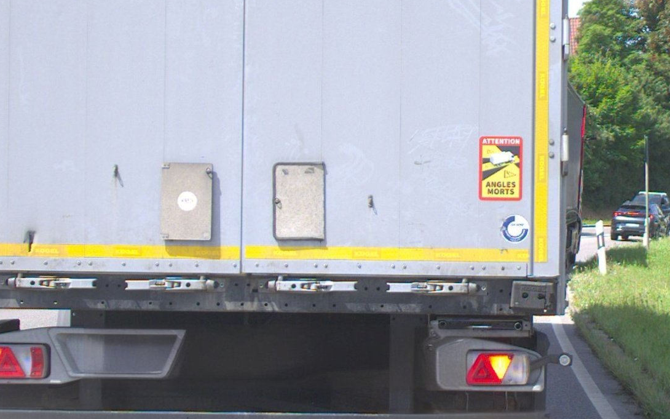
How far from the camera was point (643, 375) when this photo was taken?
15.6 m

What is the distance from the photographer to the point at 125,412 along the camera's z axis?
912 centimetres

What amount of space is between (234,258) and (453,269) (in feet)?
2.82

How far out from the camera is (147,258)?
8288 millimetres

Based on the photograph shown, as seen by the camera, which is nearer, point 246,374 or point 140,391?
point 246,374

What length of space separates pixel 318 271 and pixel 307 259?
0.18 metres

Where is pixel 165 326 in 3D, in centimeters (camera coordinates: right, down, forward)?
(-82, 56, 1018)

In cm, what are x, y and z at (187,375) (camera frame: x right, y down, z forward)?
(-59, 66, 846)

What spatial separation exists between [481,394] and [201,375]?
44.2 inches

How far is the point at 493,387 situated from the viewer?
27.4 ft

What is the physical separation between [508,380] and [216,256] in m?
1.25

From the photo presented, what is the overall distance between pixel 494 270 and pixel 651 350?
31.4ft

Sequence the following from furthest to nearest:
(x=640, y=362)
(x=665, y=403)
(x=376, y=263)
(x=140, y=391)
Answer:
(x=640, y=362) > (x=665, y=403) > (x=140, y=391) > (x=376, y=263)

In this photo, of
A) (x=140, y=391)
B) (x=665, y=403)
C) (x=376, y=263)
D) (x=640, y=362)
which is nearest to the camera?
(x=376, y=263)

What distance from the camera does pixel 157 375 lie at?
8.47 metres

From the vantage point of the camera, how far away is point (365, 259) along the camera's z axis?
8.22 metres

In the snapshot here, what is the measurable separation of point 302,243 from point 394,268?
1.64 feet

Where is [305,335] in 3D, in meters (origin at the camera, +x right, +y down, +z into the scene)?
(-0.19, 0.82, 13.84)

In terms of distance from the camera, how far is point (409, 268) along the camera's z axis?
8.22 m

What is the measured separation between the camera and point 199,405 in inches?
364

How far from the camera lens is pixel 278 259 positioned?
825 centimetres

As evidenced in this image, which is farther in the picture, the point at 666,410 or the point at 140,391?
the point at 666,410

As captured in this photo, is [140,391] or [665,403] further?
[665,403]
